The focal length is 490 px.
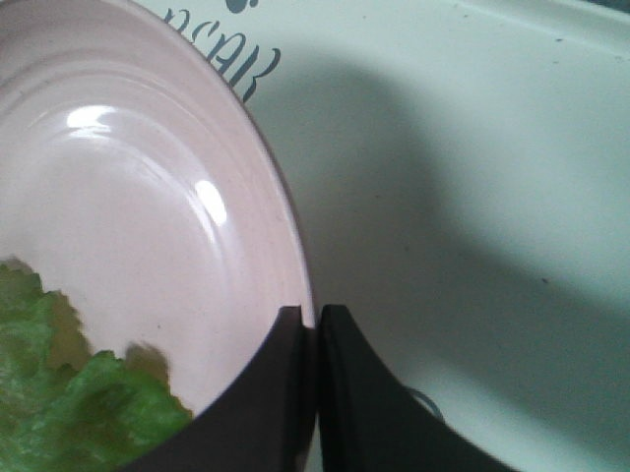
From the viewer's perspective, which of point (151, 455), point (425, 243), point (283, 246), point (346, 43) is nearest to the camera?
point (151, 455)

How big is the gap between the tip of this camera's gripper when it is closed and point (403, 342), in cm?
9.5

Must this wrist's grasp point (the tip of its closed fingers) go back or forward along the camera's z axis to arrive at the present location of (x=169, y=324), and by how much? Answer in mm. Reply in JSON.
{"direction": "forward", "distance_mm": 31}

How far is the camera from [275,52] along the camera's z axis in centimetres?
24.3

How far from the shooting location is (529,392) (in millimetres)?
184

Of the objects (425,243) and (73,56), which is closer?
(73,56)

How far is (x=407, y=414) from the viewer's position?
73 millimetres

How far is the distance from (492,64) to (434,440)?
0.574ft

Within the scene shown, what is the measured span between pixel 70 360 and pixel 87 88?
0.091 meters

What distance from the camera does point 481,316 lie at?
0.193m

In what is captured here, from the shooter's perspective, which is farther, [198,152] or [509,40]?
[509,40]

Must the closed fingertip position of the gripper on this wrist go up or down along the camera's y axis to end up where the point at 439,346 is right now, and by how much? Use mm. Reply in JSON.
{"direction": "down", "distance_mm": 21}

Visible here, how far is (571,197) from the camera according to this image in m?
0.184

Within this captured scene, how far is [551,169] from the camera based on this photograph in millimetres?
188

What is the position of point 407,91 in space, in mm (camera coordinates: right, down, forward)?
(41, -57, 214)

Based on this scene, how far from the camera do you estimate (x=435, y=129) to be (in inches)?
8.16

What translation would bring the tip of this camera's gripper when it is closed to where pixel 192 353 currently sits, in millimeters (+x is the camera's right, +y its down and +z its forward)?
(-37, 10, 29)

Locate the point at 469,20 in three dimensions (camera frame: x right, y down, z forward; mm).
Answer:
(66, -85, 207)

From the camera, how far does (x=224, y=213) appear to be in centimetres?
14.0

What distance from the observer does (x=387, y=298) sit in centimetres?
20.9

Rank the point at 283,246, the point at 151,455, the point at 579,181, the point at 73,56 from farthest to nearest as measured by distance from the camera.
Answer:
1. the point at 579,181
2. the point at 73,56
3. the point at 283,246
4. the point at 151,455

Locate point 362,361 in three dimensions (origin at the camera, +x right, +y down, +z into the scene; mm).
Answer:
(9, 26, 90)

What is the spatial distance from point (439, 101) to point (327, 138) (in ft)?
0.171

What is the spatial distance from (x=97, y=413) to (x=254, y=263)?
72 mm

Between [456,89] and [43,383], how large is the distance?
0.190 metres

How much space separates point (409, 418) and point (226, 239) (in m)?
0.083
